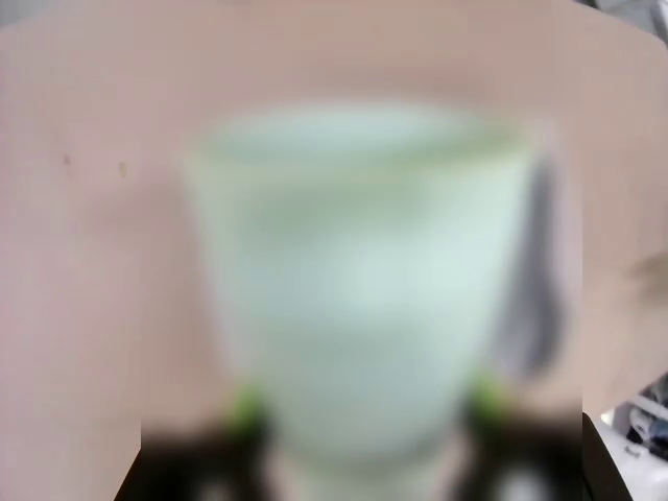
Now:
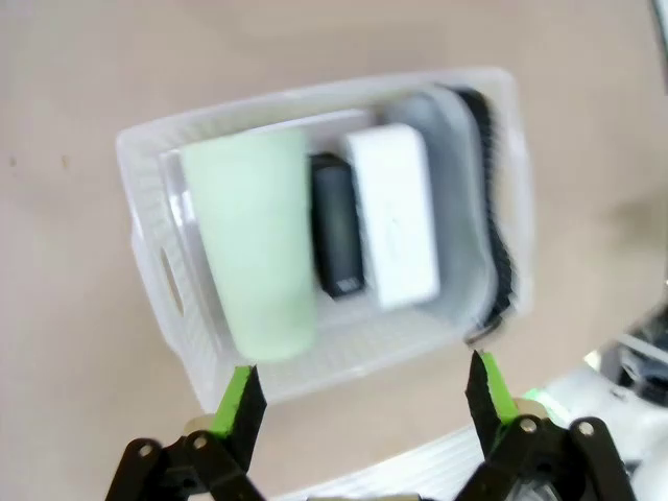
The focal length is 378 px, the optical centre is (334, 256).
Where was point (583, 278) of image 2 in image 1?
[610, 335]
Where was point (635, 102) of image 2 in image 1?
out of view
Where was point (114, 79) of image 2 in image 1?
[185, 94]
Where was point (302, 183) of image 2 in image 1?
moved
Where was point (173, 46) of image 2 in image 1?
[249, 70]
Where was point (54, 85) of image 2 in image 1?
[122, 89]
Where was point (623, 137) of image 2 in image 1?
[657, 199]
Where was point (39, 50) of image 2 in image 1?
[108, 51]
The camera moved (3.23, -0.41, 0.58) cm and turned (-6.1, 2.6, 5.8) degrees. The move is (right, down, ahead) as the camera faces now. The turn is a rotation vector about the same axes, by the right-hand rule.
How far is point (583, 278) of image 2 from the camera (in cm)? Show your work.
Same point in image 1: (610, 335)
Lens distortion: too large to triangulate
Depth ≈ 44.8 cm
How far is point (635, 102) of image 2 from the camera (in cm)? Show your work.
Same point in image 1: out of view, so can't triangulate
Depth ≈ 41.7 cm
